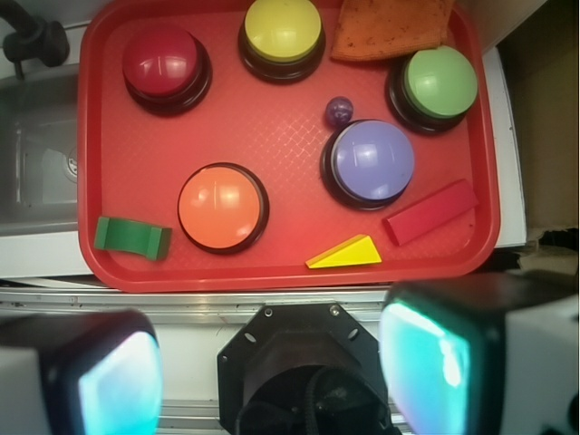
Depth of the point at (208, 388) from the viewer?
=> The point at (208, 388) sits about 28.9 centimeters away.
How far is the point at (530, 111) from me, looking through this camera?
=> It's about 28.9 centimeters away.
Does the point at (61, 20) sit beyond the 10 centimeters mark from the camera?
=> yes
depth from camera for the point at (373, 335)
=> 28.1 centimeters from the camera.
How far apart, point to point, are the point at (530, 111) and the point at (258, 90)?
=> It's about 28.6 centimeters.
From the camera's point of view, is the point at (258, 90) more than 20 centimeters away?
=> yes
